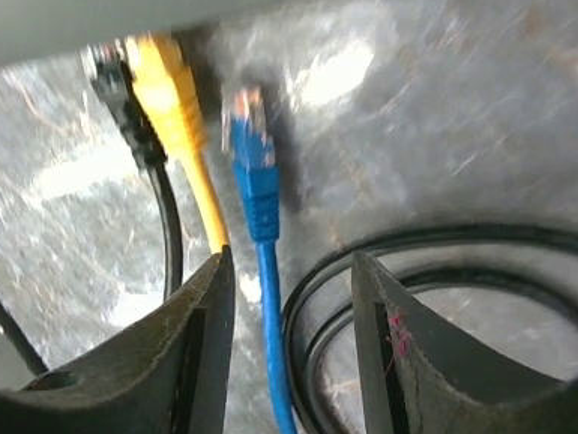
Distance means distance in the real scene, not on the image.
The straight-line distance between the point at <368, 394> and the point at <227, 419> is 13.7 cm.
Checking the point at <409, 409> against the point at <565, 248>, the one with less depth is the point at <409, 409>.
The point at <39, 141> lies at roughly 19.9 cm from the camera.
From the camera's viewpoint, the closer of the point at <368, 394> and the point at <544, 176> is the point at <368, 394>.
